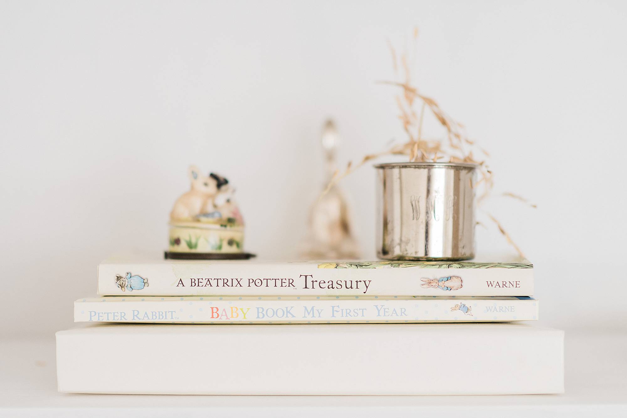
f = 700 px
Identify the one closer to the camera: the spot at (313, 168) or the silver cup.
the silver cup
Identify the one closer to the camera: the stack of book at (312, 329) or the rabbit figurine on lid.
the stack of book
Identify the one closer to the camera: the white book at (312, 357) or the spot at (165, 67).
the white book at (312, 357)
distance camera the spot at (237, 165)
556mm
